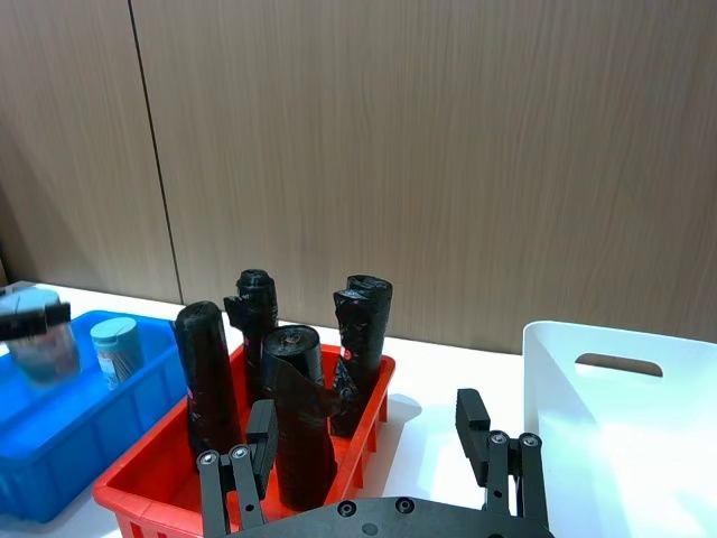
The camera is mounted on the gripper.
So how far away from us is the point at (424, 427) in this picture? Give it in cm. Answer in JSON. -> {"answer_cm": 47.6}
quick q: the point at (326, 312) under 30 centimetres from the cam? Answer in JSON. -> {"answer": false}
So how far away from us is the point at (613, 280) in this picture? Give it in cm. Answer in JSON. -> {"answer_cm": 53.5}
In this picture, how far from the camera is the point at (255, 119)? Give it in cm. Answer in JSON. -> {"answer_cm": 60.2}
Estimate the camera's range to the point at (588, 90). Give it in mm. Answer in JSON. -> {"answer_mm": 470}
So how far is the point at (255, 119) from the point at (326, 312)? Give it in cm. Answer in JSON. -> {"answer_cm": 29.6}
